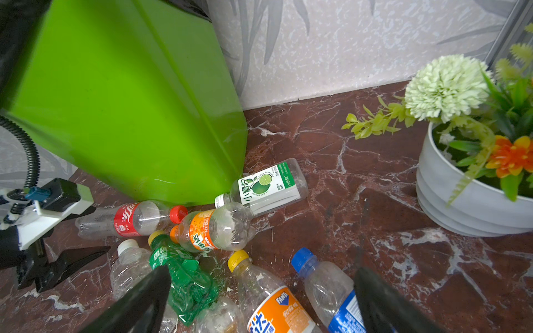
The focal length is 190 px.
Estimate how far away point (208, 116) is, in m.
0.28
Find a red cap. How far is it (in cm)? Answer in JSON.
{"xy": [178, 211], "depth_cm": 33.9}
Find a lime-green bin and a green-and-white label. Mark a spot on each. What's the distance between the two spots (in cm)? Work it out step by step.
Lime-green bin: pixel (119, 93), depth ≈ 19.6 cm
Green-and-white label: pixel (271, 181), depth ≈ 31.8 cm
Gap in the image plane ≈ 19.1 cm
Depth gap = 31.8 − 19.6 = 12.2 cm
Total distance = √(gap in the image plane² + depth gap²) = √(19.1² + 12.2²) = 22.7 cm
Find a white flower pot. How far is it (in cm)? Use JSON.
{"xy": [482, 214], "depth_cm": 17.5}
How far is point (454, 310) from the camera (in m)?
0.20
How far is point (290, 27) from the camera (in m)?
0.41
